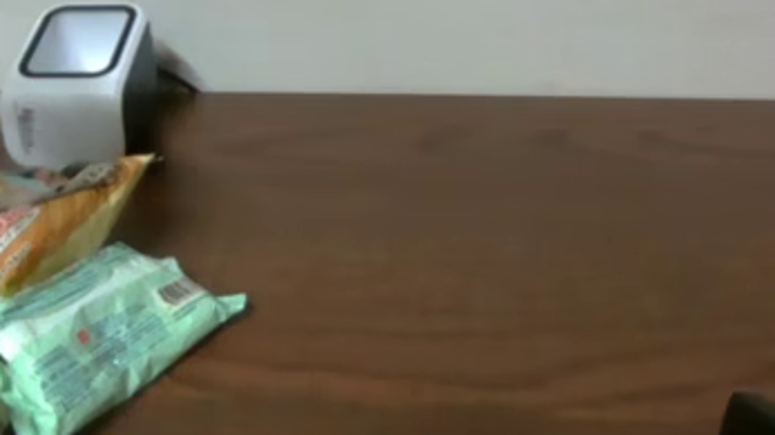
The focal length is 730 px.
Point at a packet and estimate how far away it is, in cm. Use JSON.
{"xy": [94, 331], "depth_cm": 31.5}
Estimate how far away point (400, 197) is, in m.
0.465
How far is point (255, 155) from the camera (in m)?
0.520
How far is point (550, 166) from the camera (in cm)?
49.4
